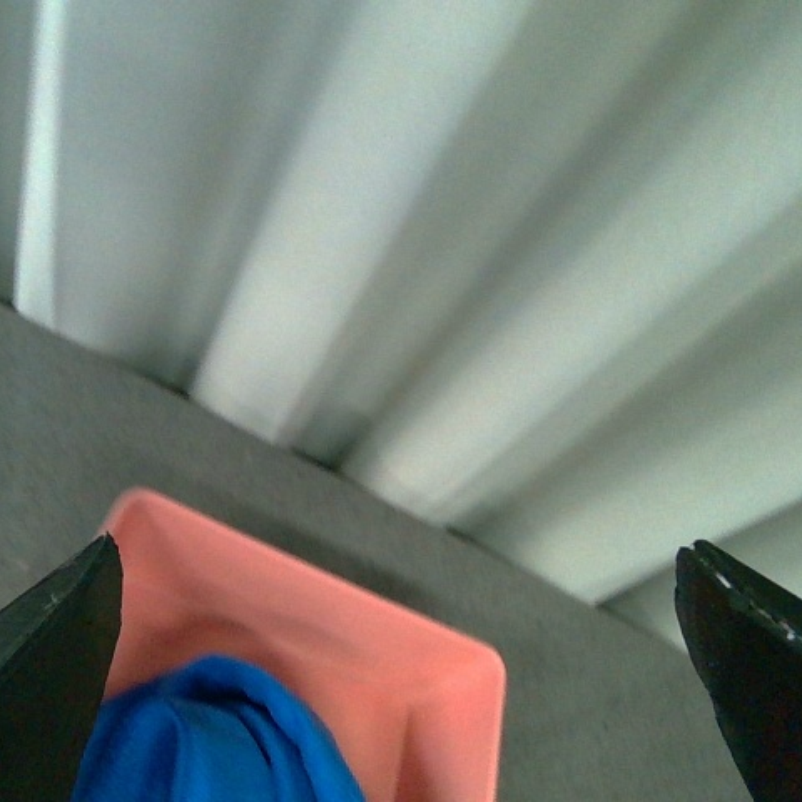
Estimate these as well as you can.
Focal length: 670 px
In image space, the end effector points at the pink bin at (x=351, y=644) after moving down.
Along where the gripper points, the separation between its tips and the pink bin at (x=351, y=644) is 226 millimetres.
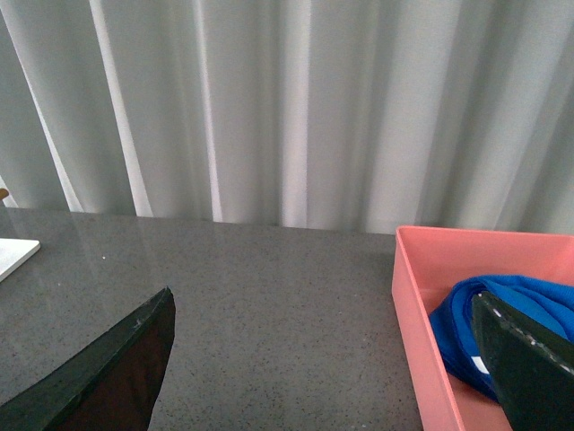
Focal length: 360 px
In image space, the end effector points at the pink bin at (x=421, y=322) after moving down.
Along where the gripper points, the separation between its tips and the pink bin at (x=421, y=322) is 176 millimetres.
